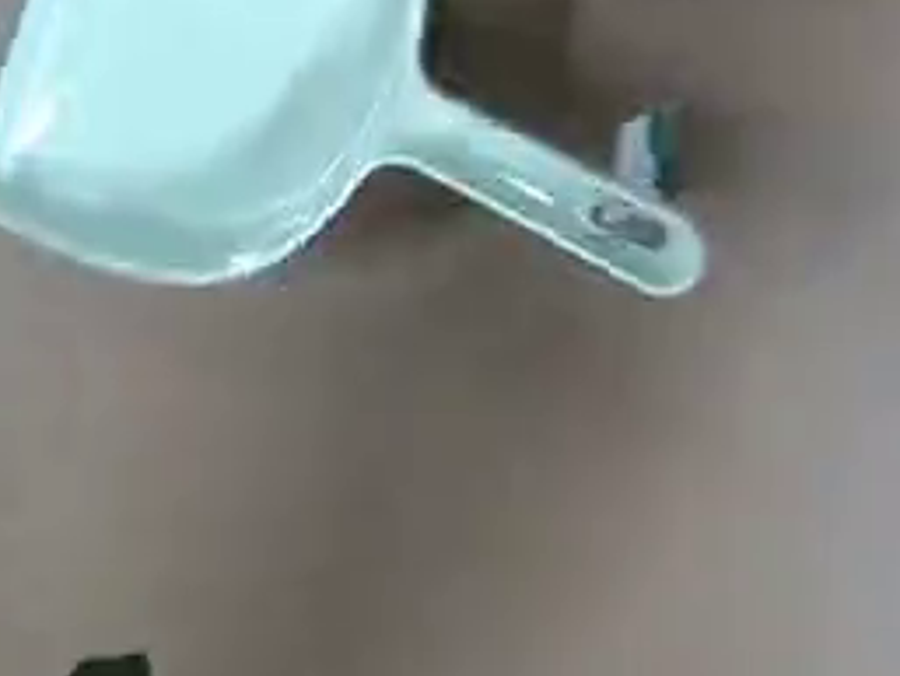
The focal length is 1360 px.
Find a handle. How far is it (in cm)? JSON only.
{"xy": [618, 229], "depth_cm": 48.9}
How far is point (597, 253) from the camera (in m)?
0.486
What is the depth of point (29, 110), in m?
0.566
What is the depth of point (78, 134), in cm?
56.9
